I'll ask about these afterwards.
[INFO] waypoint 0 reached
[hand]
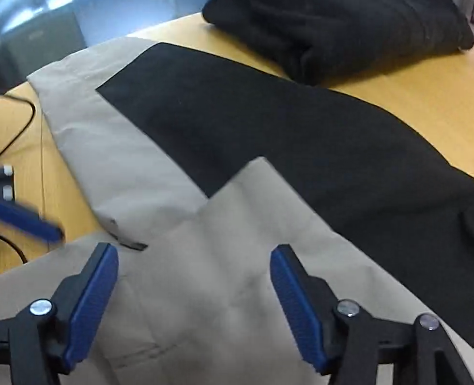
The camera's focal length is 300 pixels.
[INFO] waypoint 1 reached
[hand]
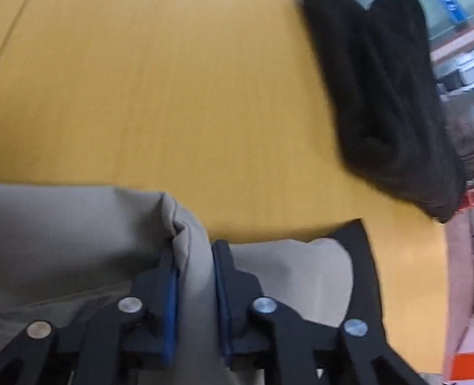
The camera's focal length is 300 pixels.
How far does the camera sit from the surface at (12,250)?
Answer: Around 8.5 centimetres
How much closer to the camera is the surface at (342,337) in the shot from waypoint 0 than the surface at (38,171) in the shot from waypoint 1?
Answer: 3.3 centimetres
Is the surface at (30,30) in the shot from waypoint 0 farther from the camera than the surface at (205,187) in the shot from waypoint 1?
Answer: Yes
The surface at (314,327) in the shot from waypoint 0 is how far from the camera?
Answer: Around 7.5 centimetres
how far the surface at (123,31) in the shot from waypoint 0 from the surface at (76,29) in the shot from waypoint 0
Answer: Around 22.2 centimetres
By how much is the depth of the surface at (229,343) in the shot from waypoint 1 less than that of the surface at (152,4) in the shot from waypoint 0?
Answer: 102.8 centimetres
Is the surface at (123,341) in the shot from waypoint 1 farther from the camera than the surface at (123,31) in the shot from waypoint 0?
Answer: No
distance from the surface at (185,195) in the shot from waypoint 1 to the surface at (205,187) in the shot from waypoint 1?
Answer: Around 1.4 centimetres
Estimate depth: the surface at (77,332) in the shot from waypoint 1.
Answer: Around 6.5 centimetres
